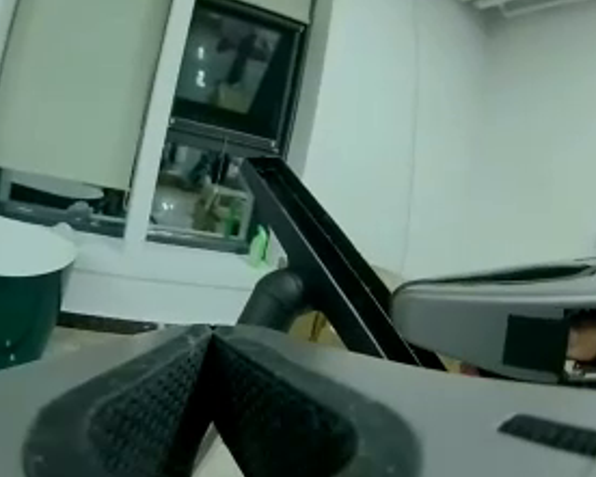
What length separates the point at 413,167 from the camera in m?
2.12

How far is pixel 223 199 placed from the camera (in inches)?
73.39

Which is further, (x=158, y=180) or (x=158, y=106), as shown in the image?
(x=158, y=180)

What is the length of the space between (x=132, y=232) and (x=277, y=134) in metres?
1.01

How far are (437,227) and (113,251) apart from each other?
2090 millimetres

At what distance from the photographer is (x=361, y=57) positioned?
68.32 inches

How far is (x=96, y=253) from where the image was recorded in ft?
4.46

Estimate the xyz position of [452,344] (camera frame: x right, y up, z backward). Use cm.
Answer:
(6.0, -4.2, -12.9)

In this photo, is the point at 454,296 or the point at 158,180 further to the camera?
the point at 158,180

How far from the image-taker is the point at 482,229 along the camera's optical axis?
7.536ft

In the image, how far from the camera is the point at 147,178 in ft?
4.56

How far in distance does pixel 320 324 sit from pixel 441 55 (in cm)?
196.0

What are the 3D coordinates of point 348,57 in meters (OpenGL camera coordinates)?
(0.329, 0.998, -1.693)

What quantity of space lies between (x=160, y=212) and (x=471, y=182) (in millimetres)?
2207

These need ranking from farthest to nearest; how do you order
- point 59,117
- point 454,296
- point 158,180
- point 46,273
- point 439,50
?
point 439,50 > point 158,180 > point 59,117 > point 46,273 > point 454,296

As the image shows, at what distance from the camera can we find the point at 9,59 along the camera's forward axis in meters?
0.98

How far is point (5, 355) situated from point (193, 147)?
4.342ft

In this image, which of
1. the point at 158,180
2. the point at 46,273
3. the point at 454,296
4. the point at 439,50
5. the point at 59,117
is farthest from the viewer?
the point at 439,50

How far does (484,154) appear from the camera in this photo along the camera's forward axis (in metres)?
2.30

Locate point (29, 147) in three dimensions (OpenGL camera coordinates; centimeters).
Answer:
(-126.4, 38.8, -116.5)

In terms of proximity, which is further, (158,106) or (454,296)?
(158,106)

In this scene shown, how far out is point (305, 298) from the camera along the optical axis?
24.3 centimetres

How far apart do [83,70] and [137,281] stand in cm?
108.9
